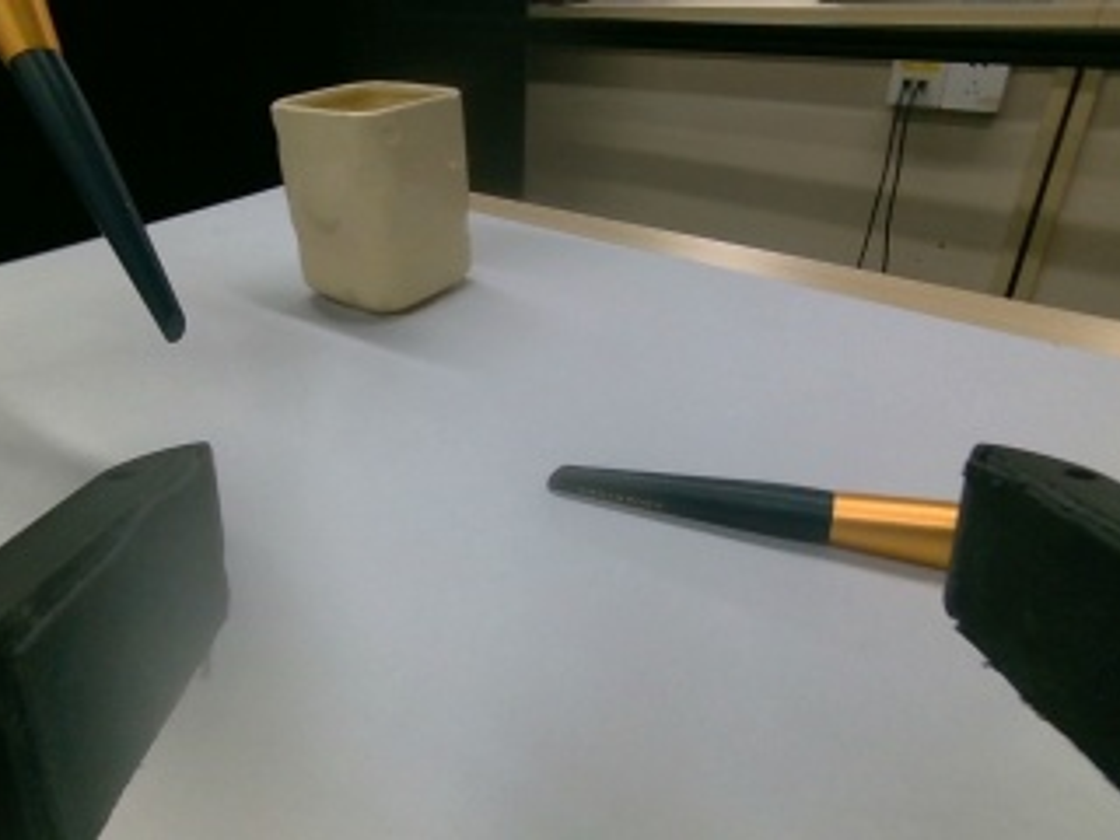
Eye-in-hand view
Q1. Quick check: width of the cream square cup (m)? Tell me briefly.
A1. Around 0.10 meters across.

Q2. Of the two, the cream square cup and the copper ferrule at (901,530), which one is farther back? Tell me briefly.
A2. Farther: the cream square cup

